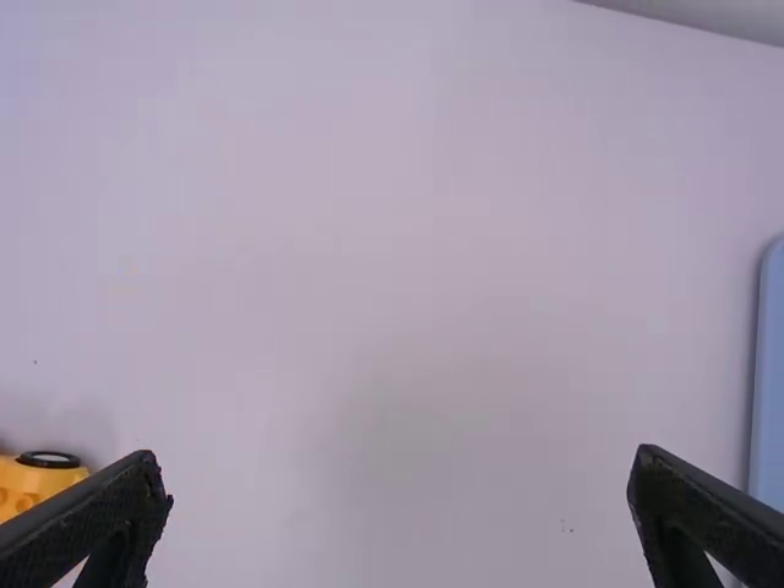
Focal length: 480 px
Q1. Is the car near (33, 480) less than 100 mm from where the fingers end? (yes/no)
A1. No

